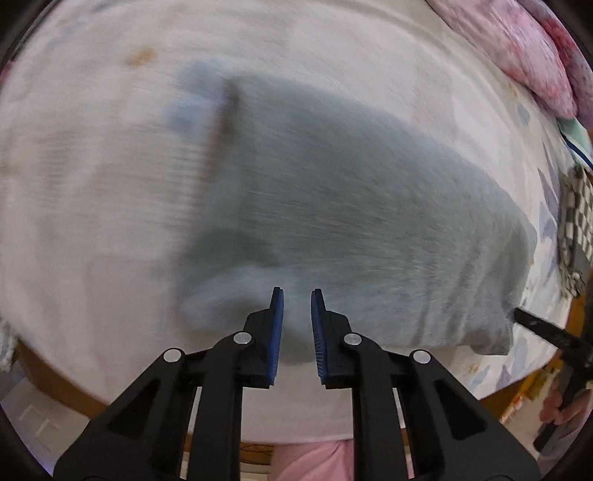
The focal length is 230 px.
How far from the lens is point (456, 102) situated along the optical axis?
0.213 m

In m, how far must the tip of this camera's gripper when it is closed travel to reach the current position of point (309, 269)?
0.058

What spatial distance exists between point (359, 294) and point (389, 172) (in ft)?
0.382

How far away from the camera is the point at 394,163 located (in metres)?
0.194

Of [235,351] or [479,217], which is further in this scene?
[479,217]

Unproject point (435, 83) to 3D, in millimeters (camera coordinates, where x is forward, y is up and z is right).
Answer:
(205, 208, 185)

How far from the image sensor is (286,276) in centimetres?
18.4

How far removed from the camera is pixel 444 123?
8.25 inches

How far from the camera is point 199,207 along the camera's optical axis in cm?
17.5

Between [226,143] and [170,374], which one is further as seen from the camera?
[226,143]

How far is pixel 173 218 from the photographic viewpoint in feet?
0.576

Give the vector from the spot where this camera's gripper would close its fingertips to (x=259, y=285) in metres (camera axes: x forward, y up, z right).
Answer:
(0.051, -0.002, -0.029)

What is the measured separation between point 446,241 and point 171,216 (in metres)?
0.279

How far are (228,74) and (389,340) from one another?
0.314 metres

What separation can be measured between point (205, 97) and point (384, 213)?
0.645 feet

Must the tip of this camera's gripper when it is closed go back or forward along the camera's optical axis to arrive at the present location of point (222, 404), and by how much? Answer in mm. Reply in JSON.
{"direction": "back", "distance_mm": 81}

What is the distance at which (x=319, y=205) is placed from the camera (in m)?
0.184

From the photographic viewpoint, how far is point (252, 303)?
0.181 m

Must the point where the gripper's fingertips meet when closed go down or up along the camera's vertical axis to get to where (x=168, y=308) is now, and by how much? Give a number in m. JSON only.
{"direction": "down", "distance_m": 0.028}

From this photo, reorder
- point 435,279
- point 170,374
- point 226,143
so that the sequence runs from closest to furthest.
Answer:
1. point 170,374
2. point 226,143
3. point 435,279

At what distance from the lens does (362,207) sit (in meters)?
0.191

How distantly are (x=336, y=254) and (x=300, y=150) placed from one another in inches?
3.60

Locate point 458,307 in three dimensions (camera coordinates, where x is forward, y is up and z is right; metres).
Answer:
(0.229, -0.087, 0.209)

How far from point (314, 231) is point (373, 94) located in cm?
16.1

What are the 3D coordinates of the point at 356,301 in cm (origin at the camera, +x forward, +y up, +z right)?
(19.5, -5.5, 5.5)

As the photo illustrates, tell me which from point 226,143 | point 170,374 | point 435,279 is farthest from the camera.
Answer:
point 435,279
